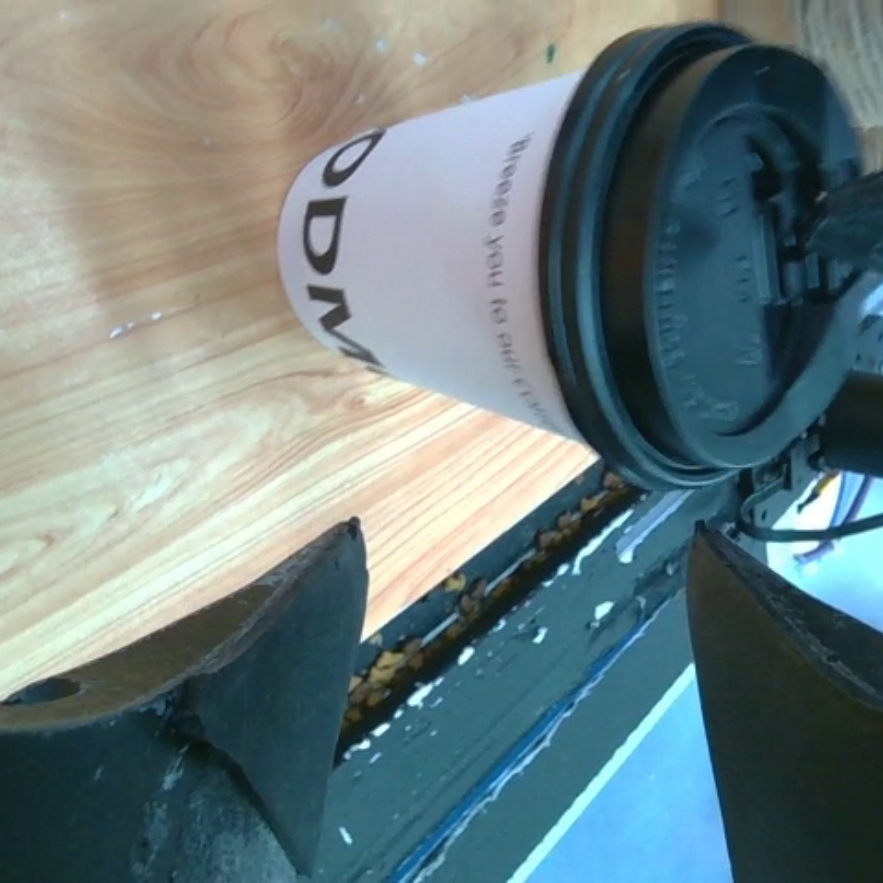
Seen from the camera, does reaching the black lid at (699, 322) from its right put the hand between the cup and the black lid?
No.

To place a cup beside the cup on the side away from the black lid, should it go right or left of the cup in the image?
Left.

